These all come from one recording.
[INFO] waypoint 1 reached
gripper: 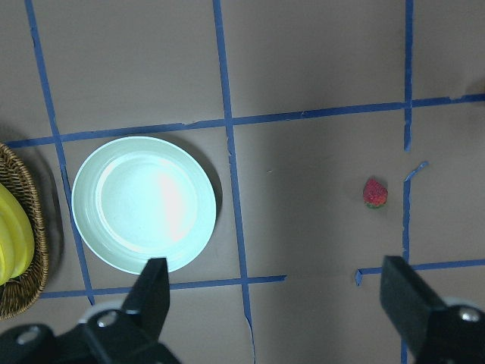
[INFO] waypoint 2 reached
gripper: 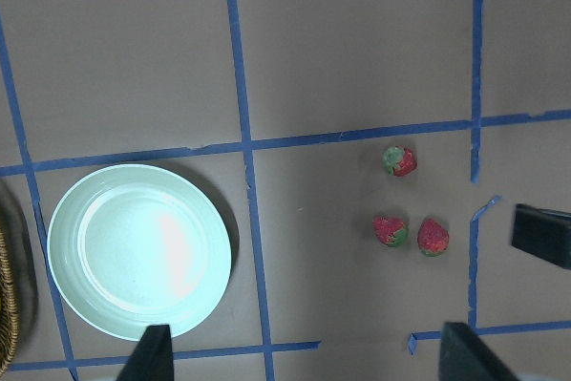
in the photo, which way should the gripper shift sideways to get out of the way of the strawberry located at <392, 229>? left
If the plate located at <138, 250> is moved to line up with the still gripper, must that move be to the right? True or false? true
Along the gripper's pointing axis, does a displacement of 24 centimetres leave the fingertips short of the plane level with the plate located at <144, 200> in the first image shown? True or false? true
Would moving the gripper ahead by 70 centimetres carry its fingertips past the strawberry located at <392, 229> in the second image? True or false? true
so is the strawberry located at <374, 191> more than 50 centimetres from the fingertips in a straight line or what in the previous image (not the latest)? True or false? false
